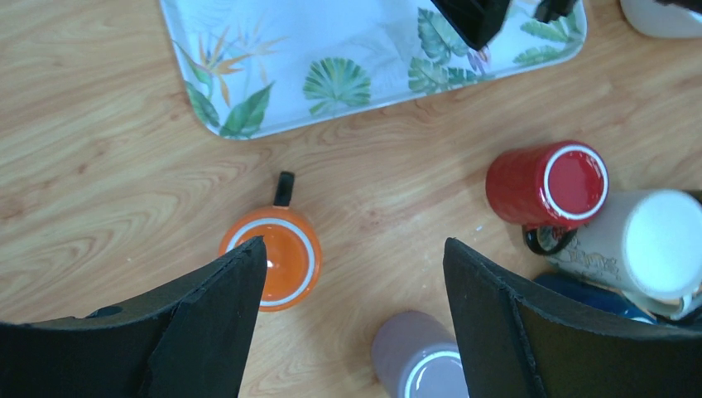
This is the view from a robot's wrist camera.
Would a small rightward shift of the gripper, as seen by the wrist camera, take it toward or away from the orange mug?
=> away from
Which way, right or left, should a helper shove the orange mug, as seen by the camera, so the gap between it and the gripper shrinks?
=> right
